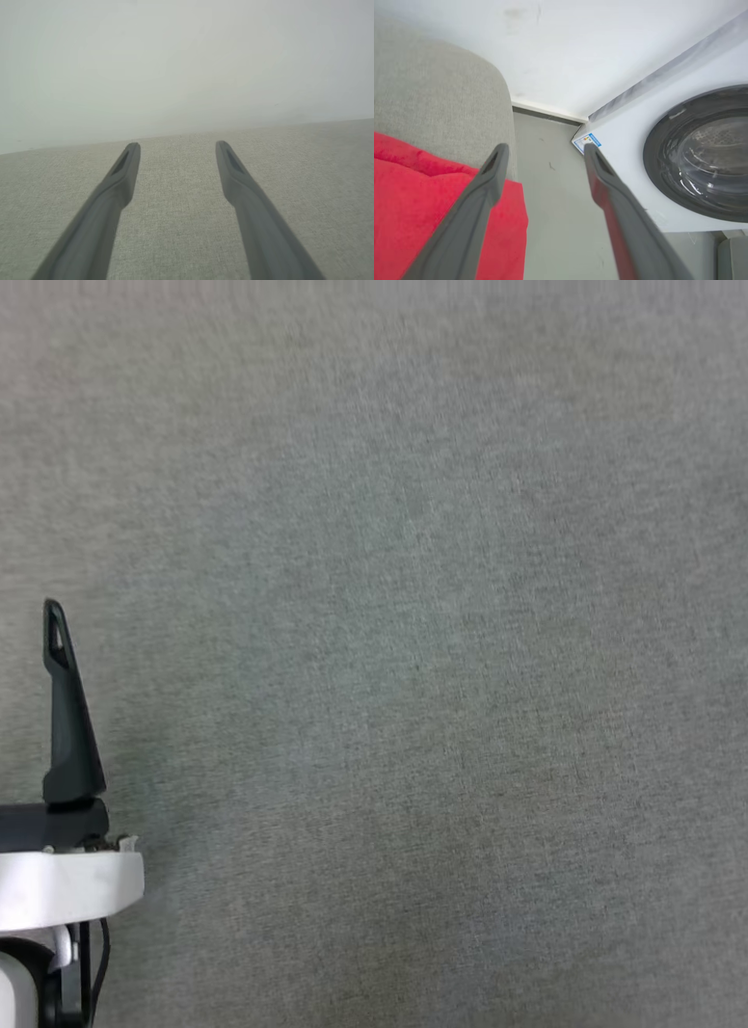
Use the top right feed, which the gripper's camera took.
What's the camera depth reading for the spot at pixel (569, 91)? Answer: 68.2 centimetres from the camera.
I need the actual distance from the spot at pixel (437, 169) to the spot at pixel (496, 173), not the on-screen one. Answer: Best guess: 15.9 centimetres.
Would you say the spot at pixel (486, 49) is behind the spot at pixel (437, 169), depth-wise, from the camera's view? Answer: Yep.
